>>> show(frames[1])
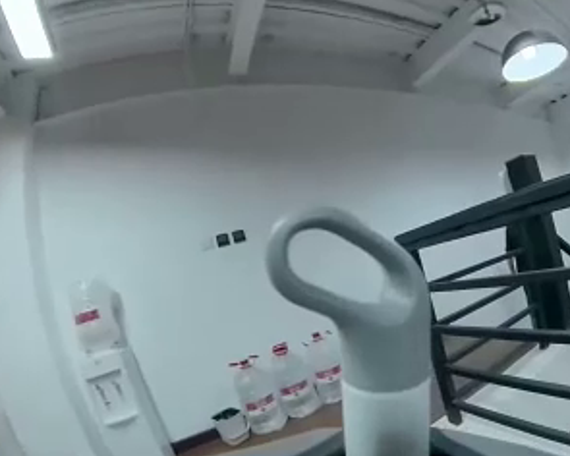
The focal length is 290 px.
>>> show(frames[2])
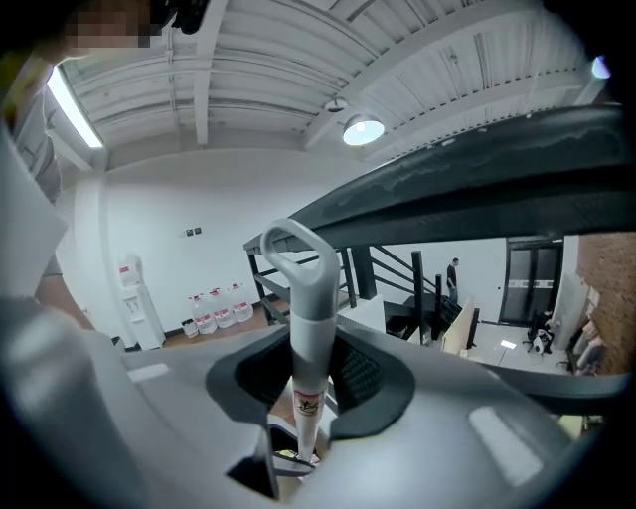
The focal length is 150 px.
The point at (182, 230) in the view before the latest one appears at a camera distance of 2.32 m.
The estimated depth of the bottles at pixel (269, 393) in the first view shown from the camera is 1.92 m.
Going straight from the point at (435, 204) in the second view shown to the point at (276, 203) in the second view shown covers 2.63 m.
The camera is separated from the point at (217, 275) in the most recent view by 2.01 m.
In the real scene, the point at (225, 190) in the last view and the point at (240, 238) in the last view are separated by 0.79 m, point to point.
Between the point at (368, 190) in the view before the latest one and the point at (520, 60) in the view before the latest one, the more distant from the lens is the point at (368, 190) in the view before the latest one.
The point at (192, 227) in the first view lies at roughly 2.34 m from the camera.
